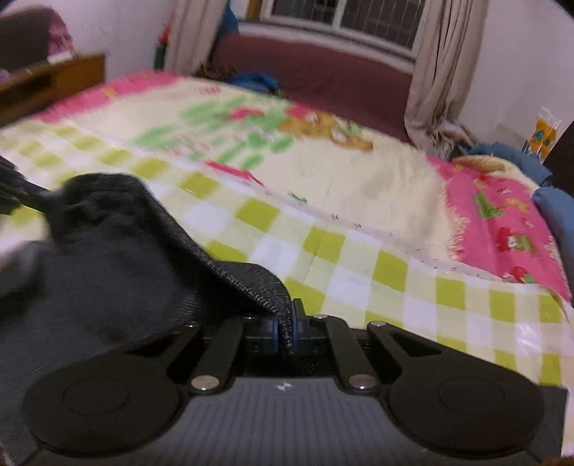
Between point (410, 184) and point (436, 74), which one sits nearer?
point (410, 184)

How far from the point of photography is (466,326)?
31.9 cm

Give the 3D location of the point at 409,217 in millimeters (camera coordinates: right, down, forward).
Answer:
(244, -50, 476)

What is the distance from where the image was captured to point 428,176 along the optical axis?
2.059 feet

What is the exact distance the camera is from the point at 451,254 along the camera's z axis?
0.43 meters

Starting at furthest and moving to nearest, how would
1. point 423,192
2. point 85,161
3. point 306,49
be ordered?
point 306,49 > point 423,192 > point 85,161

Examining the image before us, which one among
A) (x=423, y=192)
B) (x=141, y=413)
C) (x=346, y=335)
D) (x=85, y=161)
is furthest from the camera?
(x=423, y=192)

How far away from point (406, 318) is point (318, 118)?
28.37 inches

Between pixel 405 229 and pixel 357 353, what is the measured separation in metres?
0.44

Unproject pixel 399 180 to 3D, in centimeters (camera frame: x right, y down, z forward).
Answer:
(27.6, -14.8, 58.4)

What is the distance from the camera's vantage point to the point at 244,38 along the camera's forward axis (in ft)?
5.42

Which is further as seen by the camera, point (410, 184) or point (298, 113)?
point (298, 113)

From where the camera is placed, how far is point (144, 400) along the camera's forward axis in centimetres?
4.6

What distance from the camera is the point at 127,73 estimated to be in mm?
1675

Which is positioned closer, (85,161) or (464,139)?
(85,161)

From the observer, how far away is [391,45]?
142.8 centimetres

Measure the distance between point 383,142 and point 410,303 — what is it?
2.081ft

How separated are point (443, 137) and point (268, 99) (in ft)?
4.20

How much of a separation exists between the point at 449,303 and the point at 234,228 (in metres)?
0.35

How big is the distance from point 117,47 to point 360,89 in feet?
6.52

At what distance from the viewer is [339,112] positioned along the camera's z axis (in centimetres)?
156.2

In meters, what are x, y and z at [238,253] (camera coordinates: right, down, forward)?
(-0.060, 0.014, 0.344)

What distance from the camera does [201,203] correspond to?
39.0 centimetres
